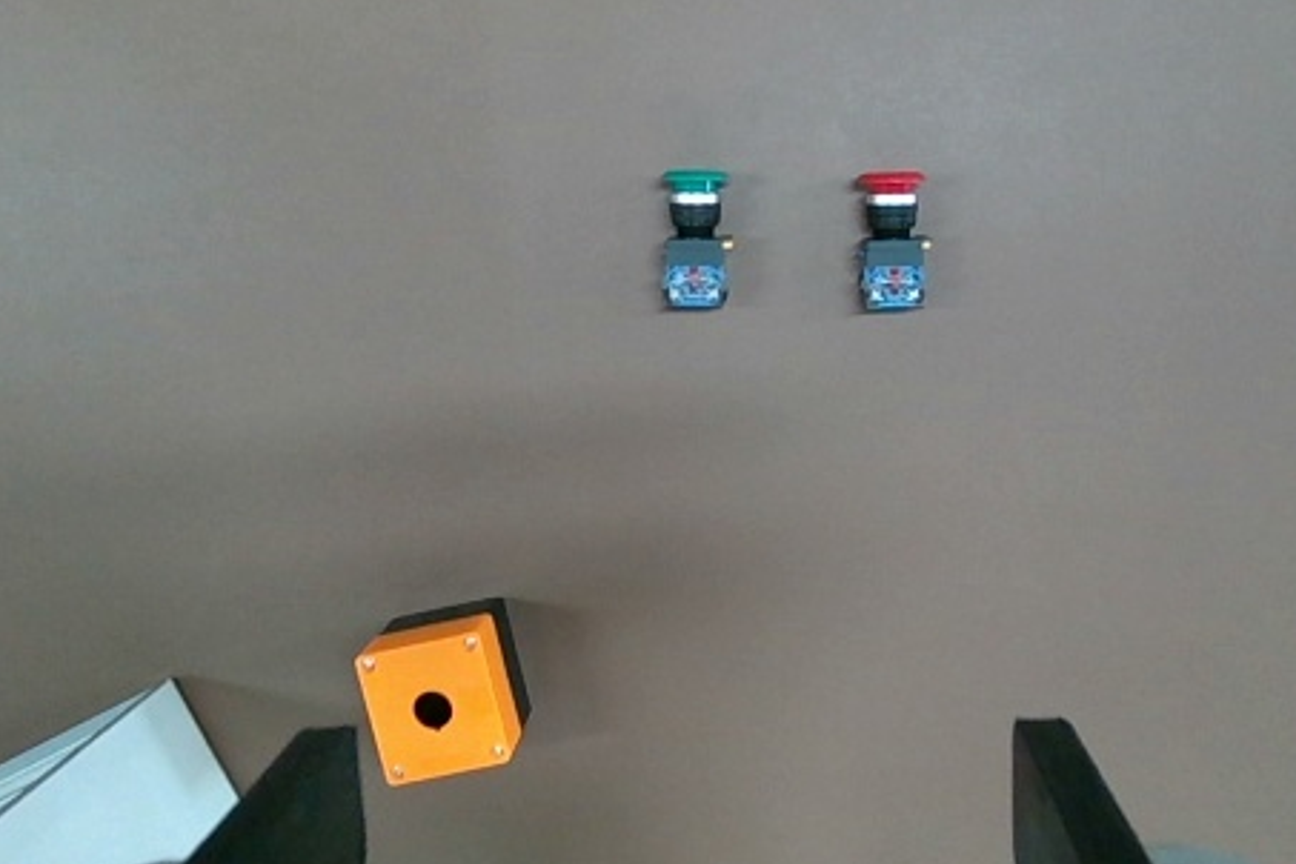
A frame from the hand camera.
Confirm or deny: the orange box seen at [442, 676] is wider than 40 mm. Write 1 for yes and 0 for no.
1

